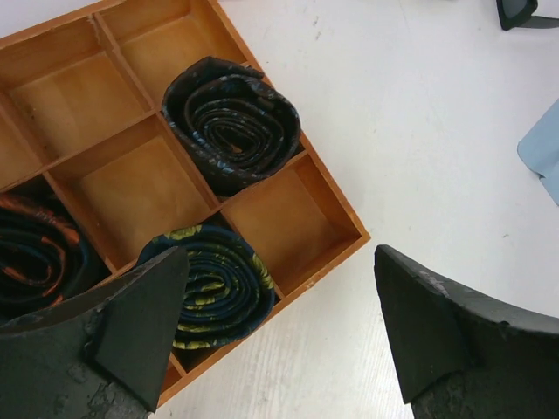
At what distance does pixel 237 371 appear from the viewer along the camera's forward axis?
281 mm

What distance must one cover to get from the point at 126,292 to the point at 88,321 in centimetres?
1.8

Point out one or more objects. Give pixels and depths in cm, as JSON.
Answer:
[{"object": "wooden tray", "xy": [307, 278], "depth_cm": 26.2}]

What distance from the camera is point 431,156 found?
0.36 meters

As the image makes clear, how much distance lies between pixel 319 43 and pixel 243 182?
0.19 m

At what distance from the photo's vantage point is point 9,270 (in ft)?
0.66

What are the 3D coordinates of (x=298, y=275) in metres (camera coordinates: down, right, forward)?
(0.056, 0.011, 0.286)

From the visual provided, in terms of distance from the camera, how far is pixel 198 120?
256 millimetres

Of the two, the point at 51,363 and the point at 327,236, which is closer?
the point at 51,363

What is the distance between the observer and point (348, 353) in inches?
12.14

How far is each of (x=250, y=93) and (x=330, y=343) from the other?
22.3 cm

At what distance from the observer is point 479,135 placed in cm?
38.2

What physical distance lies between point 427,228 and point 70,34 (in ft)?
1.15

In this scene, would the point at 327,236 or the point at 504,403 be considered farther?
the point at 327,236

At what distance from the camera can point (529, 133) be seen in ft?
1.32

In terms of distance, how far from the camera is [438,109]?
0.37 metres

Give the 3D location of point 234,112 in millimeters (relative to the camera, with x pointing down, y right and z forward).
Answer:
(-76, -40, 268)

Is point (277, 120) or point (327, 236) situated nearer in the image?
point (277, 120)
